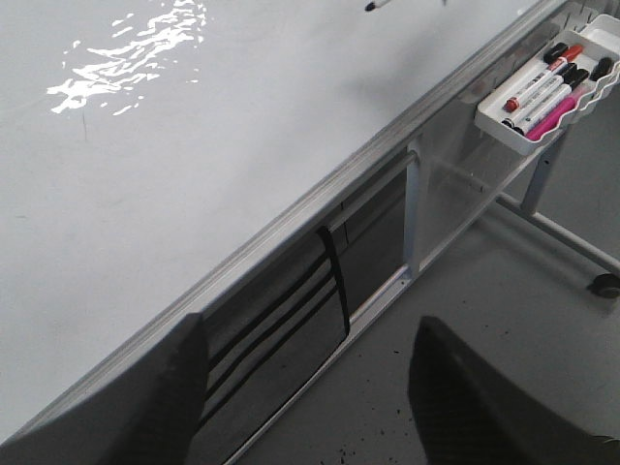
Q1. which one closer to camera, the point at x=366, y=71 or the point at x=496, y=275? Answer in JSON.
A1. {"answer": "point at x=366, y=71"}

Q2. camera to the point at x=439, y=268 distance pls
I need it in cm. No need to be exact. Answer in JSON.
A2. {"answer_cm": 124}

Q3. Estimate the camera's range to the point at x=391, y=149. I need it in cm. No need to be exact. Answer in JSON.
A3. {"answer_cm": 40}

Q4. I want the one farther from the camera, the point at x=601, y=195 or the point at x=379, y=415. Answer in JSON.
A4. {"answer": "point at x=601, y=195"}

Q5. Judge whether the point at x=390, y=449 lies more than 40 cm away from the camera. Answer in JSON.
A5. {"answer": true}

